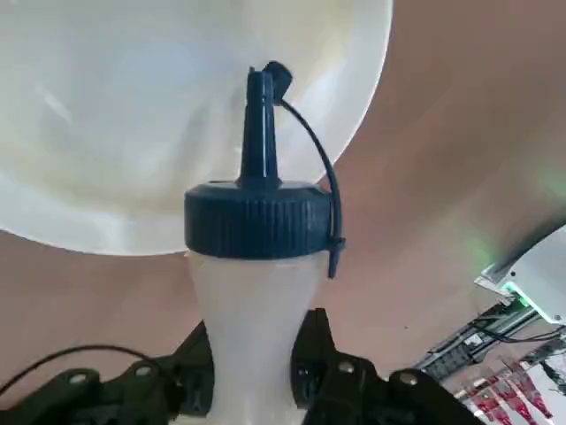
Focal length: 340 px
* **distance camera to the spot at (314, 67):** 6 inches
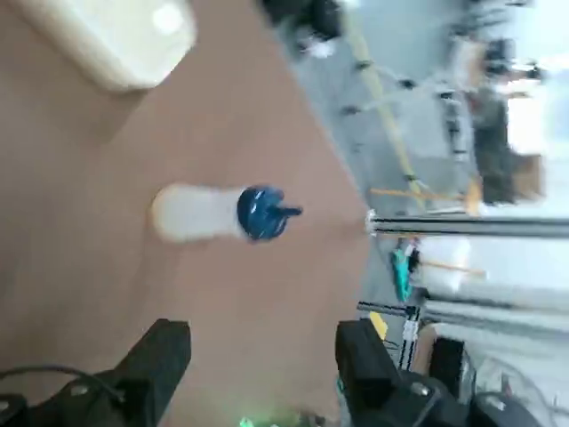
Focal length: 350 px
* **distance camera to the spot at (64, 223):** 14 inches
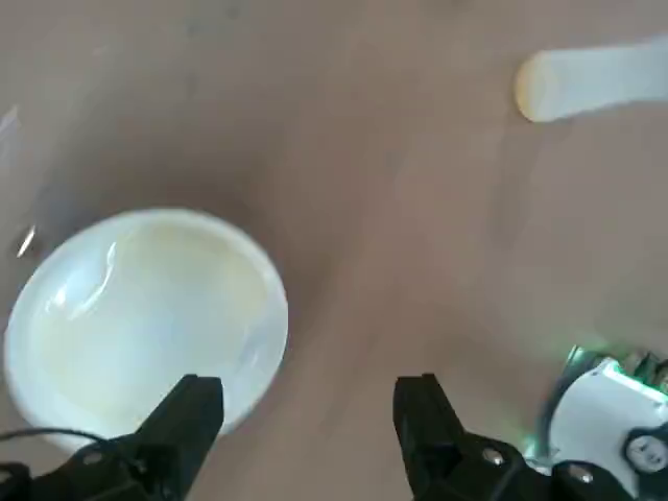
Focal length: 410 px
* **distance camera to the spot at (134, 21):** 10 inches
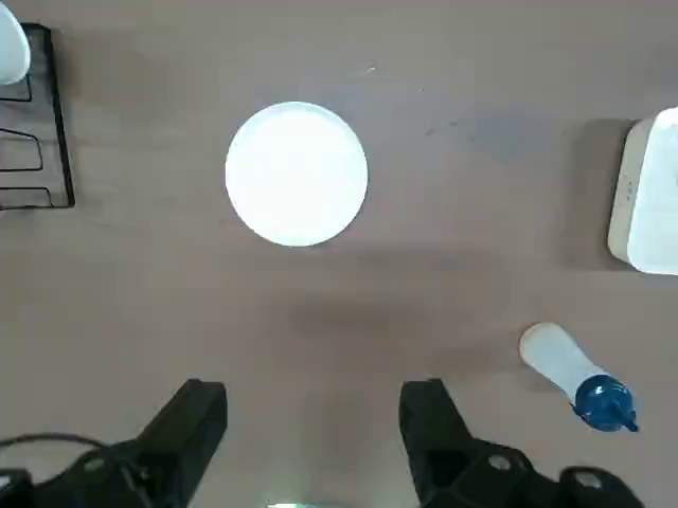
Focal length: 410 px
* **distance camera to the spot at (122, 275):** 23 inches
